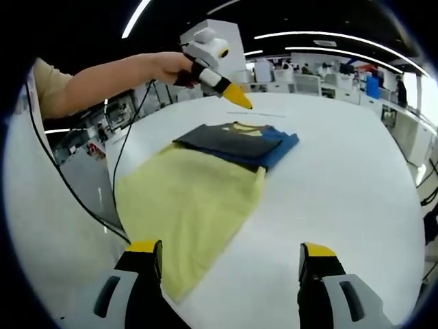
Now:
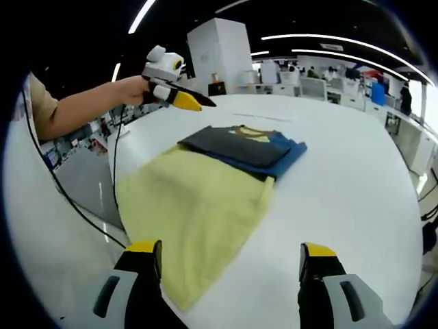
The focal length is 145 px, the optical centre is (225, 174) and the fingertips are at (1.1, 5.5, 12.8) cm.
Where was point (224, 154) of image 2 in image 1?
[217, 149]
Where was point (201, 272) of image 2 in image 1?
[195, 262]
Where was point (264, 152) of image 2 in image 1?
[256, 145]
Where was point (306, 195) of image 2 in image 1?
[298, 184]
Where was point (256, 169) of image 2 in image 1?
[248, 161]
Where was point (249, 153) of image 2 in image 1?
[241, 147]
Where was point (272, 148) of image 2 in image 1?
[264, 141]
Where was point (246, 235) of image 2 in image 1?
[238, 225]
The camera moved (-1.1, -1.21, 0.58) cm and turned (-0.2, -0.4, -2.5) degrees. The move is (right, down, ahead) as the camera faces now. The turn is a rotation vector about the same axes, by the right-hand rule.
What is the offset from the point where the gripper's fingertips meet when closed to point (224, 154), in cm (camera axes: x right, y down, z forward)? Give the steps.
Match in image 1: (217, 149)
Lens distortion: small
Corrected for the turn = (217, 149) rotated by (0.2, 0.4, 2.5) degrees = (219, 148)
Parallax in y = 148 − 154 = -6 px, too small to triangulate
Depth by eye ≈ 32.4 cm
Right of the camera ≈ -0.4 cm
Down from the camera ≈ -4.5 cm
Offset = (right, down, depth) − fingertips = (-0.4, -4.5, 32.4) − (1.1, 5.5, 12.8) = (-1.5, -10.0, 19.6) cm
Would closing now pinch that exact spot? no
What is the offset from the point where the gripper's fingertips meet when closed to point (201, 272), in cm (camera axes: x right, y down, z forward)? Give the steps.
Match in image 1: (195, 262)
Lens distortion: too large to triangulate
Depth by eye ≈ 13.8 cm
Right of the camera ≈ -2.8 cm
Down from the camera ≈ 11.2 cm
Offset = (right, down, depth) − fingertips = (-2.8, 11.2, 13.8) − (1.1, 5.5, 12.8) = (-3.9, 5.7, 1.0) cm
Would closing now pinch that exact spot? no
